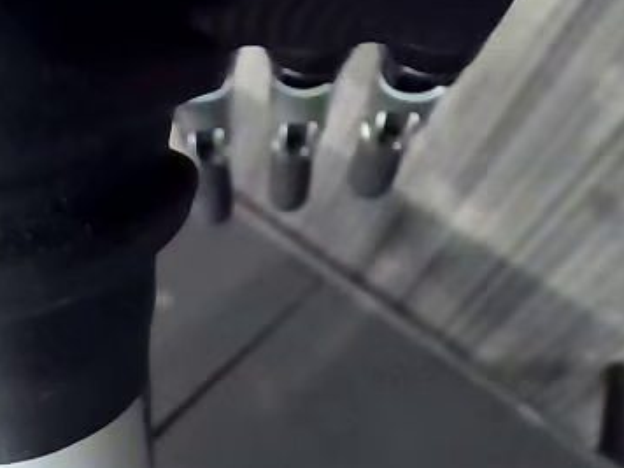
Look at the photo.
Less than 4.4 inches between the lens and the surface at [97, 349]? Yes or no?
yes
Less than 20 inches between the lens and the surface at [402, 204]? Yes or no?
no
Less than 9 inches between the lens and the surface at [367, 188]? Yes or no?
yes
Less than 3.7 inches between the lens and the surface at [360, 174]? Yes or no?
no
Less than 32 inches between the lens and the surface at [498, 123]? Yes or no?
yes
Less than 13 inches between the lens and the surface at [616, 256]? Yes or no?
no
